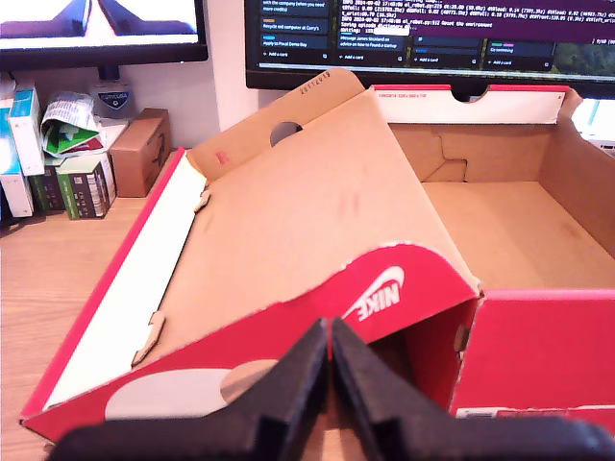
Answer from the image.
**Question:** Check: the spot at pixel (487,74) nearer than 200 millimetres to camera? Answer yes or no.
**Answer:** No.

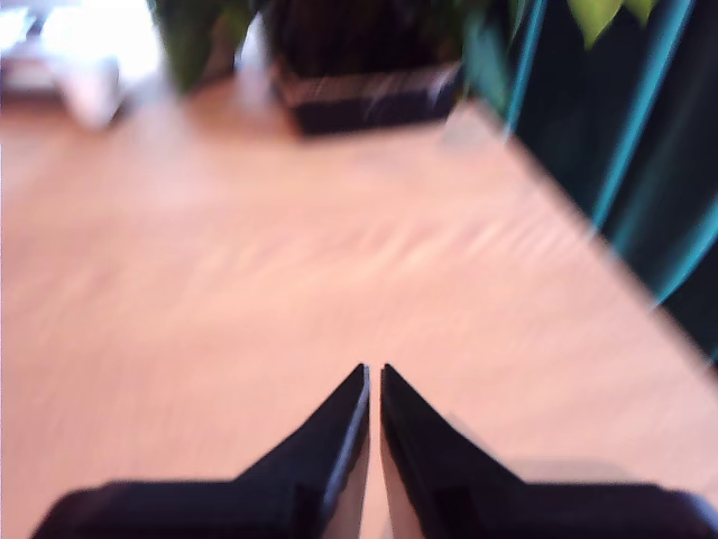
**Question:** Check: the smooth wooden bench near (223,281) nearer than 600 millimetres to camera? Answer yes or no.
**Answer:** Yes.

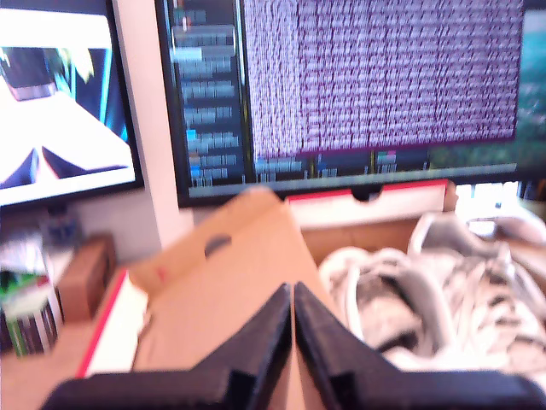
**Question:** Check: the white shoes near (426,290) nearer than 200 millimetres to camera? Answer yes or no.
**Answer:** No.

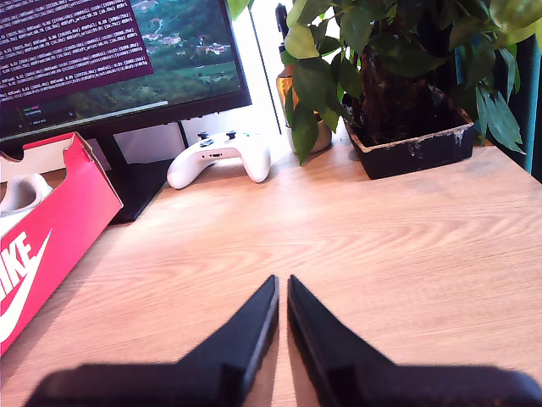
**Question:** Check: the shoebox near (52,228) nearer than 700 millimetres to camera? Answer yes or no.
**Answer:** Yes.

